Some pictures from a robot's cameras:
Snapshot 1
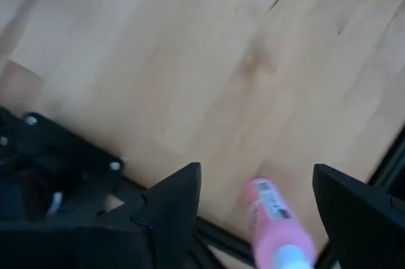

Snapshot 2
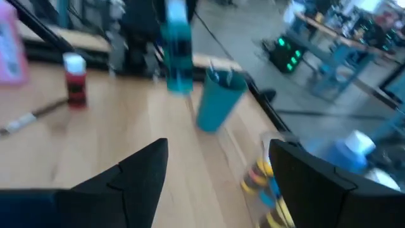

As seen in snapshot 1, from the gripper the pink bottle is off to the right.
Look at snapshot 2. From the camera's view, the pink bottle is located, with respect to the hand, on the left.
